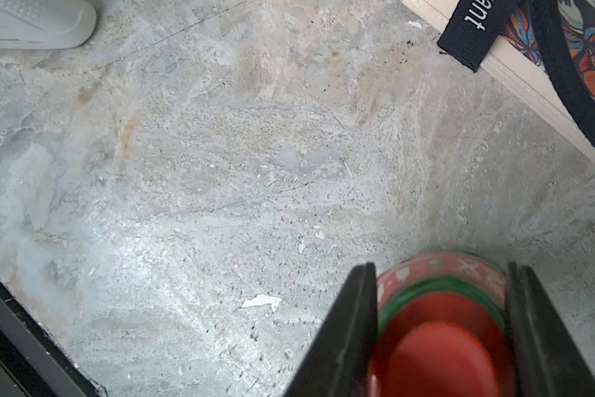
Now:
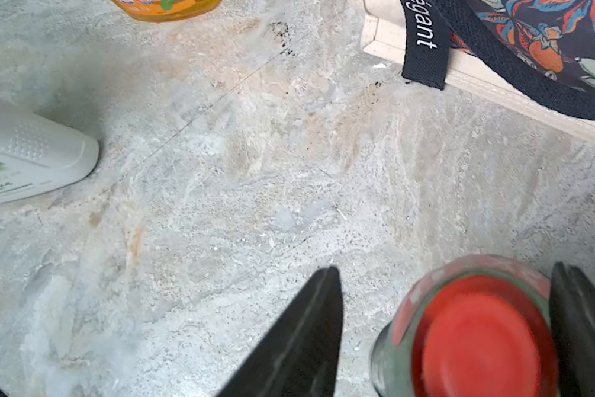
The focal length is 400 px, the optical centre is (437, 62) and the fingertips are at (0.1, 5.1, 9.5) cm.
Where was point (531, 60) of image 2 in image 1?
[585, 88]
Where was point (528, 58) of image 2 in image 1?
[583, 85]
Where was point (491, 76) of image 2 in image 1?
[537, 82]
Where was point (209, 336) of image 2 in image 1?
[194, 252]
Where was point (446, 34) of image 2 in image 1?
[500, 22]
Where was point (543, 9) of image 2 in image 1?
out of view
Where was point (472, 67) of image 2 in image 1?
[513, 61]
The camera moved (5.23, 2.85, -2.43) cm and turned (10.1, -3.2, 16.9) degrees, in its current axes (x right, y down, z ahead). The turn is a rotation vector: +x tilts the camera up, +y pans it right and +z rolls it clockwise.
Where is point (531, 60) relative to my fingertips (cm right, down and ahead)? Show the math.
Same point in image 1: (585, 88)
Lens distortion: small
Without the rotation = (585, 88) rotated by (-10.1, 3.2, -16.9) degrees = (625, 111)
Disparity in x = 625 - 531 = 94 px
Pixels from centre = 625 - 437 = 188 px
Depth = (focal length * move right - pixels from centre * move ahead) / disparity = (400 * 5.23 - 188 * (-2.43)) / 94 = (2092 - (-456.84)) / 94 = 2548.84 / 94 = 27.1 cm
Right of the camera = (x - centre x) * depth / focal length = (531 - 437) * 27.1 / 400 = 6.4 cm
Down from the camera = (y - centre y) * depth / focal length = (60 - 62) * 27.1 / 400 = -0.1 cm
From the fingertips = (right, down, depth) - fingertips = (6.4, -0.1, 27.1) - (0.1, 5.1, 9.5) = (6.3, -5.2, 17.6) cm
If I closed now, would that point be between the fingertips? no
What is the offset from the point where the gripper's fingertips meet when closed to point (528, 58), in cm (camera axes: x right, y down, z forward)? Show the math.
Same point in image 1: (583, 85)
Lens distortion: small
Without the rotation = (583, 85) rotated by (-10.1, 3.2, -16.9) degrees = (622, 108)
Disparity in x = 622 - 528 = 94 px
Pixels from centre = 622 - 437 = 185 px
Depth = (focal length * move right - pixels from centre * move ahead) / disparity = (400 * 5.23 - 185 * (-2.43)) / 94 = (2092 - (-449.55)) / 94 = 2541.55 / 94 = 27.0 cm
Right of the camera = (x - centre x) * depth / focal length = (528 - 437) * 27.0 / 400 = 6.1 cm
Down from the camera = (y - centre y) * depth / focal length = (58 - 62) * 27.0 / 400 = -0.3 cm
From the fingertips = (right, down, depth) - fingertips = (6.1, -0.3, 27.0) - (0.1, 5.1, 9.5) = (6.0, -5.4, 17.5) cm
If I closed now, would that point be between the fingertips? no
